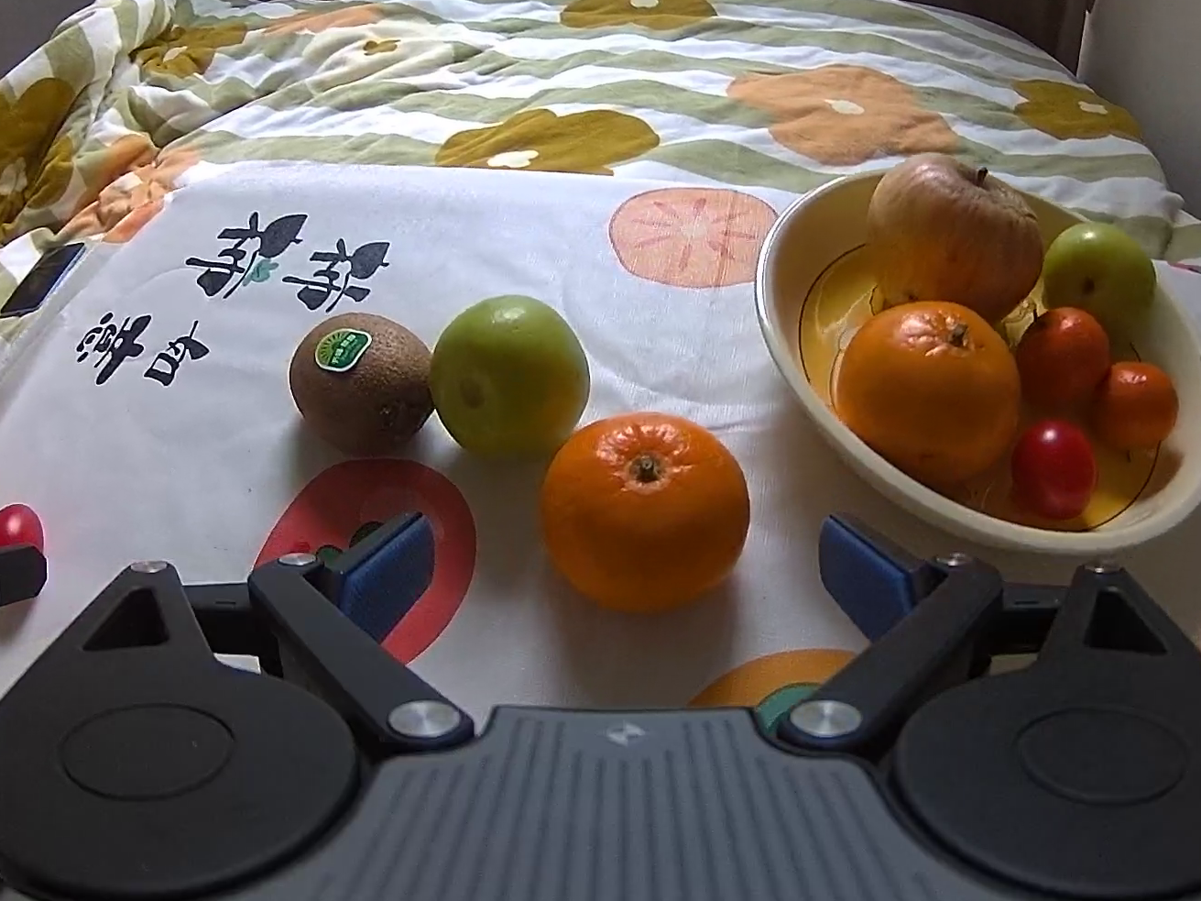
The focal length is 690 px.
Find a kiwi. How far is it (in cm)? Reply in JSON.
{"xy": [361, 393], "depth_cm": 21.3}
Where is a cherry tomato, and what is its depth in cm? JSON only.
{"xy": [1053, 463], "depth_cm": 18.6}
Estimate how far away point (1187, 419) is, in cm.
20.1
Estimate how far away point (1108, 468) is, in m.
0.21
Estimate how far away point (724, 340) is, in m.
0.27
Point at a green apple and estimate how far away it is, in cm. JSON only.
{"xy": [508, 368], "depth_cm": 20.4}
